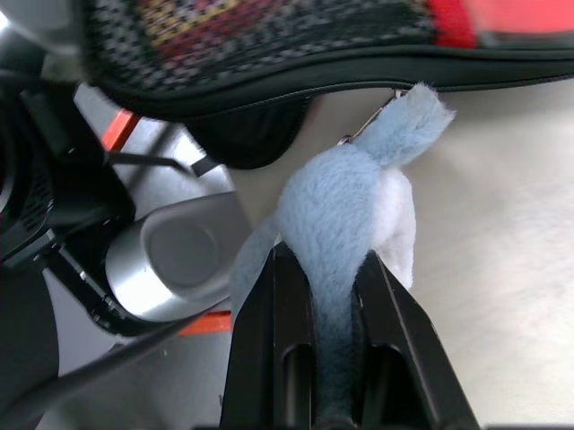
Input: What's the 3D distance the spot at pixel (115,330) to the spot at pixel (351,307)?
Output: 0.229 meters
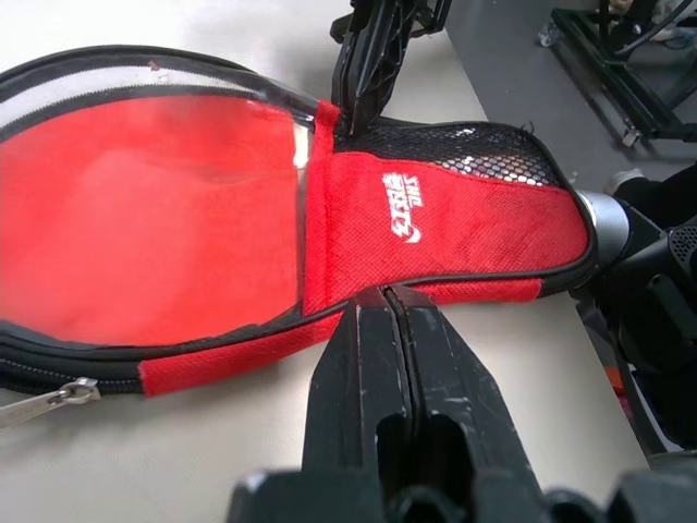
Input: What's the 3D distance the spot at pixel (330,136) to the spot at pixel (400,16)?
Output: 0.064 meters
